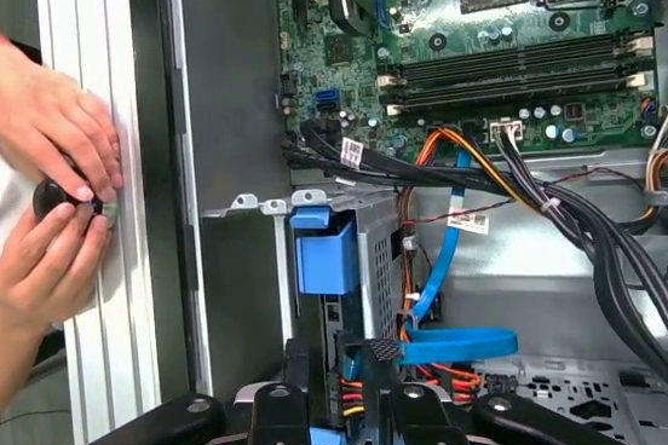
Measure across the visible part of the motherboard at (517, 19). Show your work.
Real span ≈ 24.8 cm
Endpoints: (280, 19), (657, 19)
Span in pixels = 657 − 280 = 377 px
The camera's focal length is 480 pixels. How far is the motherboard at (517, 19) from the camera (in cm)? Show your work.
Distance from the camera = focal length × real span / span in pixels = 480 × 24.8 / 377 = 31.6 cm
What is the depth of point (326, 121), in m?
0.335
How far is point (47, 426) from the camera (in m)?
1.651
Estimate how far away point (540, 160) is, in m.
0.312
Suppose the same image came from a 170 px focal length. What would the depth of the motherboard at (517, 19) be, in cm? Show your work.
Distance from the camera = focal length × real span / span in pixels = 170 × 24.8 / 377 = 11.2 cm
